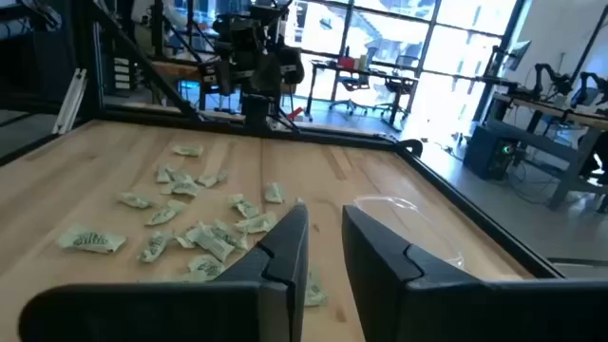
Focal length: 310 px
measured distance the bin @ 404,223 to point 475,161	344cm
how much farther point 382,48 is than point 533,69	112cm
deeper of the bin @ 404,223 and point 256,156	Point 256,156
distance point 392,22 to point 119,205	489cm
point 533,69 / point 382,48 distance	192cm
